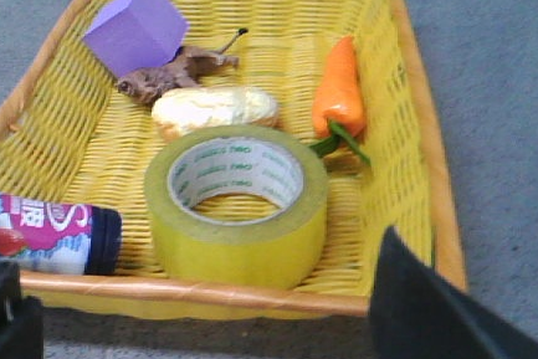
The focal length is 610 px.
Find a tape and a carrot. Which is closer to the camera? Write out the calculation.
Tape: at (271, 251), depth ≈ 33.5 cm
Carrot: at (337, 108), depth ≈ 44.6 cm
Compare the depths: 33.5 < 44.6
Closer to the camera: tape
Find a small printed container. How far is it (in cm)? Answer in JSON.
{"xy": [61, 239], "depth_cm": 34.3}
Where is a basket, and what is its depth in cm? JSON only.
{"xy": [66, 139], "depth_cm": 47.7}
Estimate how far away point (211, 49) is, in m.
0.586
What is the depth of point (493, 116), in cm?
50.1
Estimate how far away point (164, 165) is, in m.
0.391
